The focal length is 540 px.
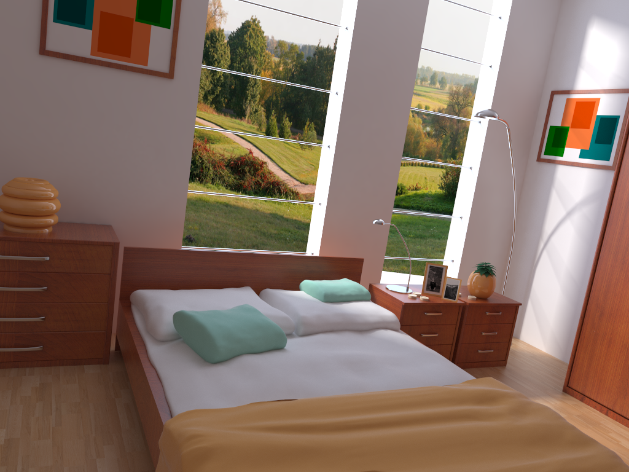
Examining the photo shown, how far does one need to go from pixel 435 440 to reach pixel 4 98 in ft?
8.05

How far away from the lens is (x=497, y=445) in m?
1.81

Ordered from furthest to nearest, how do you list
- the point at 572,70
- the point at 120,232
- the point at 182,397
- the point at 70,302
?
the point at 572,70 → the point at 120,232 → the point at 70,302 → the point at 182,397

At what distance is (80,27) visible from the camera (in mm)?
2686

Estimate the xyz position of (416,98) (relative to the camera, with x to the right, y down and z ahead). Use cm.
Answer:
(106, -143, 566)

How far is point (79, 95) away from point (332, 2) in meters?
3.29

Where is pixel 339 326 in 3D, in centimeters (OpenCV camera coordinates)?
(13, 45, 273)

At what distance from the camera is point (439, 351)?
3236 mm

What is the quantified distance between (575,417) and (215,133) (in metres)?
3.80

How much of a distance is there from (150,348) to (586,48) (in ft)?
11.3

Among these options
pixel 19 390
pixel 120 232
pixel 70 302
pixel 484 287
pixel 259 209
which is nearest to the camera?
pixel 19 390

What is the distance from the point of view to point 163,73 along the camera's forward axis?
2.89m

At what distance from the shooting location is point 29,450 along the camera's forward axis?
1937 millimetres

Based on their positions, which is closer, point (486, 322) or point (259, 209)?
point (486, 322)

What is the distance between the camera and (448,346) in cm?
326

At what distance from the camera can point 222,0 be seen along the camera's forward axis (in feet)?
16.3

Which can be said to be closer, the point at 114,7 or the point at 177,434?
the point at 177,434

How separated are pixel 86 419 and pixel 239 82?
3717mm

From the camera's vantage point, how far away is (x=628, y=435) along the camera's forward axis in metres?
2.78

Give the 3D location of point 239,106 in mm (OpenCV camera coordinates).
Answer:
(-716, -1246, 5224)

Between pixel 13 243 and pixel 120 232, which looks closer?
pixel 13 243

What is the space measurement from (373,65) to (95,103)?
5.48ft

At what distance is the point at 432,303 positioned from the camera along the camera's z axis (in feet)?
10.2
